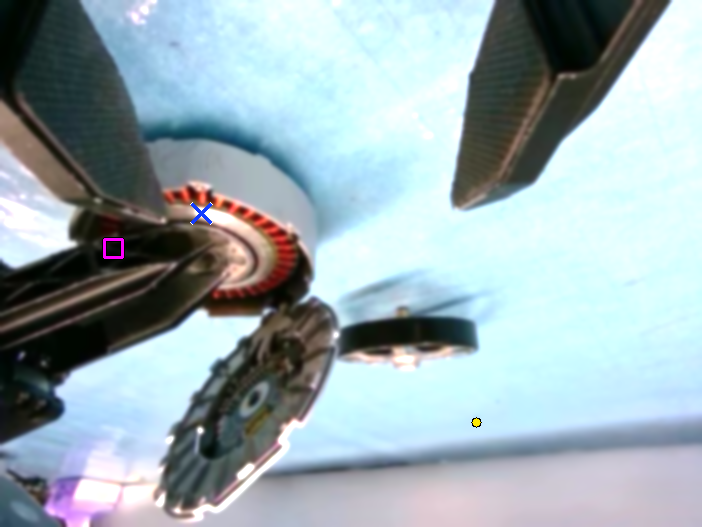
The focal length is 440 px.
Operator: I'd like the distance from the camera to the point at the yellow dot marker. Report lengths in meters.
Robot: It's roughly 0.440 meters from the lens.
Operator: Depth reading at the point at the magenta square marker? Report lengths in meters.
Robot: It's roughly 0.136 meters from the lens.
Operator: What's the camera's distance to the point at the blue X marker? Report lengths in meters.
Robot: Estimated at 0.154 meters.
